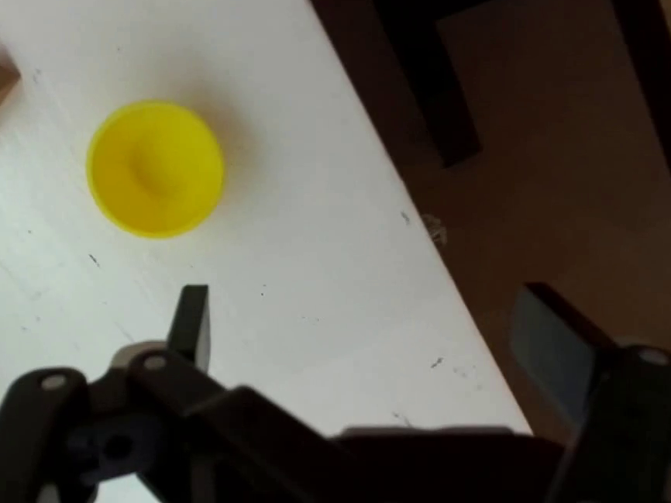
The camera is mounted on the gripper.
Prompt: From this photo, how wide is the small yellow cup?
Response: 59 millimetres

